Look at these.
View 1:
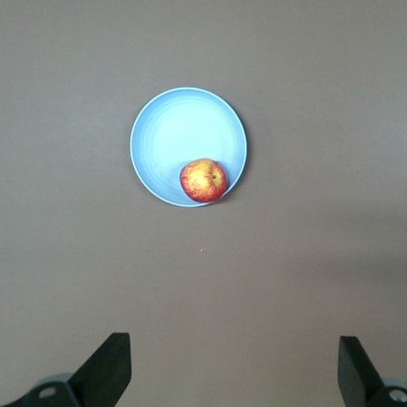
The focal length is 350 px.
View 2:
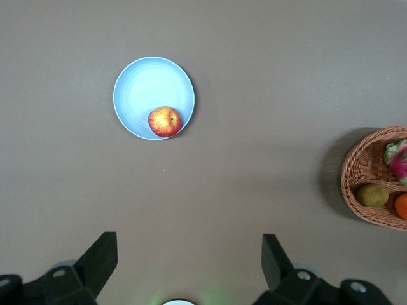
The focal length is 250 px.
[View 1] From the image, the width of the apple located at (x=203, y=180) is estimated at 3.1 inches.
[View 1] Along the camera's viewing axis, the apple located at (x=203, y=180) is 22.5 inches out.
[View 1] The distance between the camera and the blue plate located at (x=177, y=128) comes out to 24.1 inches.
